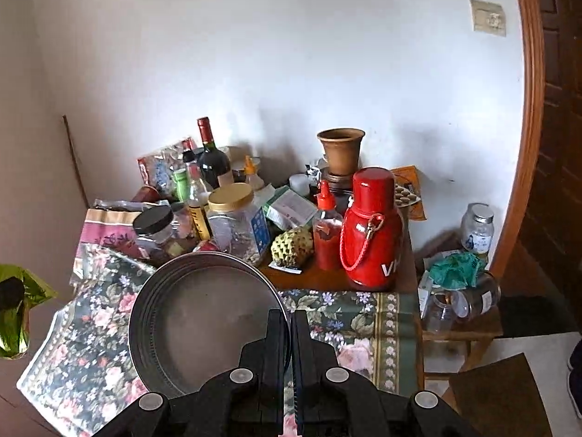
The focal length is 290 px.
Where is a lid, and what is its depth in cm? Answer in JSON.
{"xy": [234, 196], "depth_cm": 51.6}
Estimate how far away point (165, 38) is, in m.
0.577
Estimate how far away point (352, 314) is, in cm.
43.7
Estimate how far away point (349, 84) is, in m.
0.579
